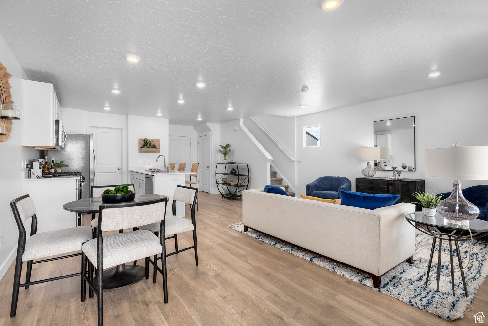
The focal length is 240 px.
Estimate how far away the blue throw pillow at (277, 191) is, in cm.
328.5
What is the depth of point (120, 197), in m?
2.10
